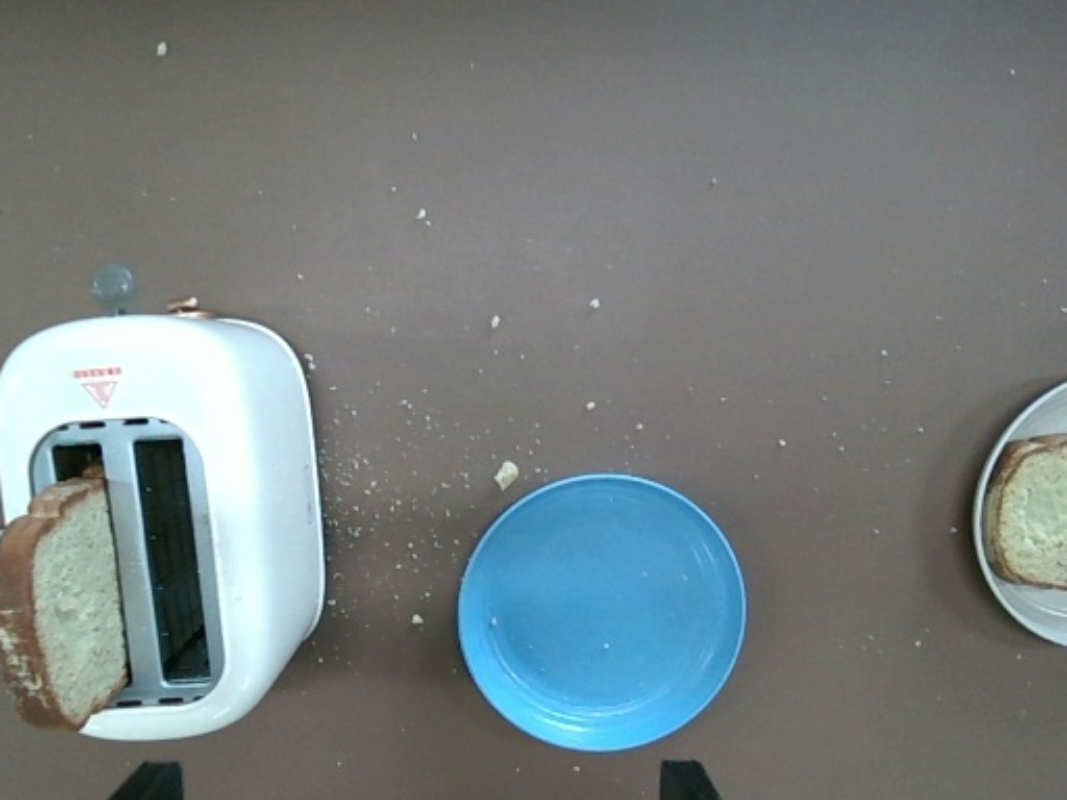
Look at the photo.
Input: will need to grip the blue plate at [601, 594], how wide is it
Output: 0.198 m
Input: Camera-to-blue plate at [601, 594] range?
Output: Somewhere near 0.571 m.
